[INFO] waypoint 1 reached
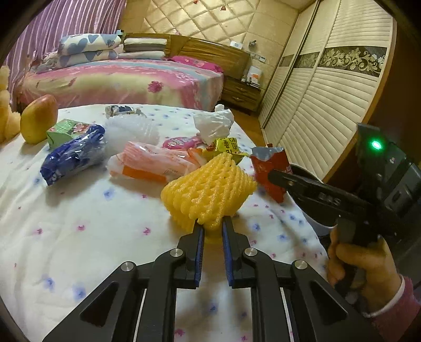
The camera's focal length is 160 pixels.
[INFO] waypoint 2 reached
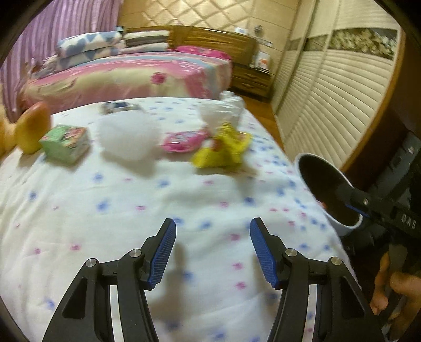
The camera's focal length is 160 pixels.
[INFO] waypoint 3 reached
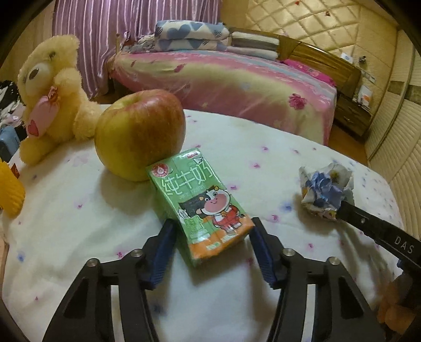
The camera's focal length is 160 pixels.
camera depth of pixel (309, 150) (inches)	8
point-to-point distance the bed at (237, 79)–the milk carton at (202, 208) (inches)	21
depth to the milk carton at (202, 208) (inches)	4
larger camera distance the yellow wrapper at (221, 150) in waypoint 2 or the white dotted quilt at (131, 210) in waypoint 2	yellow wrapper
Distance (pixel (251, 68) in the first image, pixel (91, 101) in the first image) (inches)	90
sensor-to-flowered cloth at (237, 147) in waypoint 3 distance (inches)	7
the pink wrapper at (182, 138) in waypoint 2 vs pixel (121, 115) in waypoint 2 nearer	pixel (121, 115) in waypoint 2
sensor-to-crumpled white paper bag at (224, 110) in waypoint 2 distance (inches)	9
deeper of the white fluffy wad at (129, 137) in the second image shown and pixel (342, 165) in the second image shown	pixel (342, 165) in the second image shown
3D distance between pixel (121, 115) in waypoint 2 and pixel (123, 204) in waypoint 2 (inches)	4
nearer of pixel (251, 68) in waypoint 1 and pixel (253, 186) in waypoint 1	pixel (253, 186) in waypoint 1
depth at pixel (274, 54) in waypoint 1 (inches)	74
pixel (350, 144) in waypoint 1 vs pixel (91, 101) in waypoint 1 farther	pixel (91, 101) in waypoint 1
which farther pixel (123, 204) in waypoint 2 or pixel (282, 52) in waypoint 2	pixel (282, 52) in waypoint 2
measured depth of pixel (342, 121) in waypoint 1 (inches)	22
